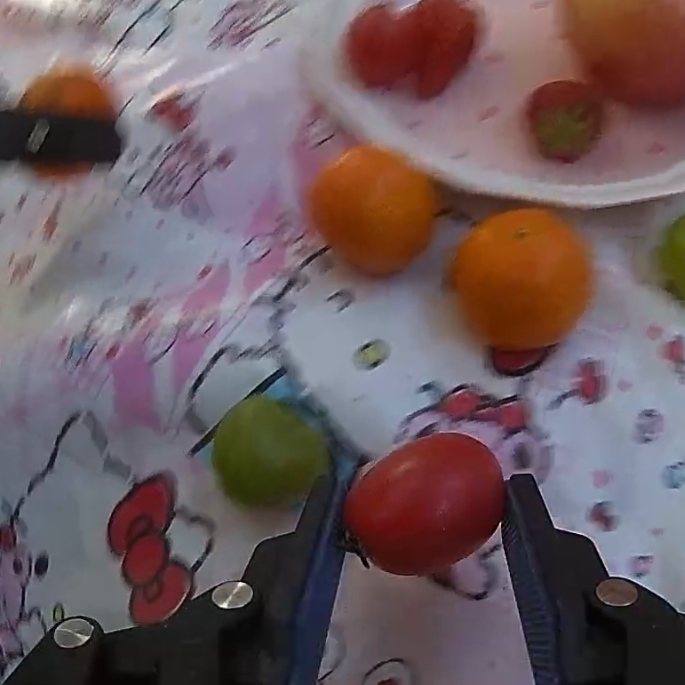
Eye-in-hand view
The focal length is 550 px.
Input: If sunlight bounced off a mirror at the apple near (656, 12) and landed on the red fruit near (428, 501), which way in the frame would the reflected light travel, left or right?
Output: Left.
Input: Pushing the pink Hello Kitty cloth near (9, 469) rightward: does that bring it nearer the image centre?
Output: Yes.
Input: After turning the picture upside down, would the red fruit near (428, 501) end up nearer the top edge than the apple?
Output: Yes.
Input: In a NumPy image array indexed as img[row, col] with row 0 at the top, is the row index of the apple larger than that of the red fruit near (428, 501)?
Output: No.
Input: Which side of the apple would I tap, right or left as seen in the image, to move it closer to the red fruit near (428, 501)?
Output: Right.
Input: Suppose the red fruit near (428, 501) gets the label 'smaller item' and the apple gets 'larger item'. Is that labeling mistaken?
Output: No.
